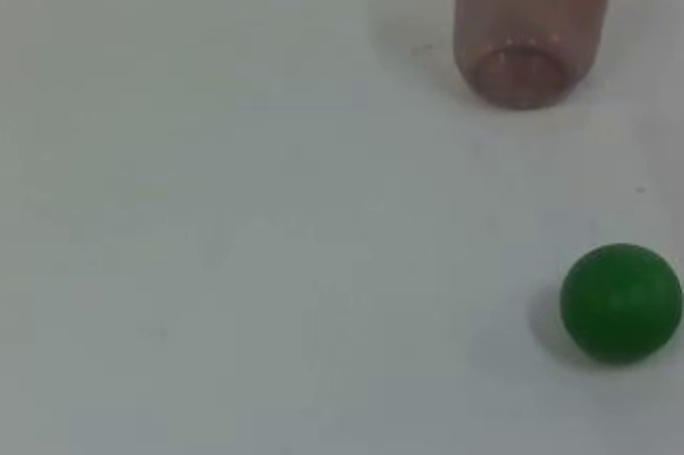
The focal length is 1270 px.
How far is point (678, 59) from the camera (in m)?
0.603
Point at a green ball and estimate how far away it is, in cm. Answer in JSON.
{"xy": [620, 293], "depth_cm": 46.8}
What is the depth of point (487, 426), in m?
0.478
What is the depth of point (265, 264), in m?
0.539
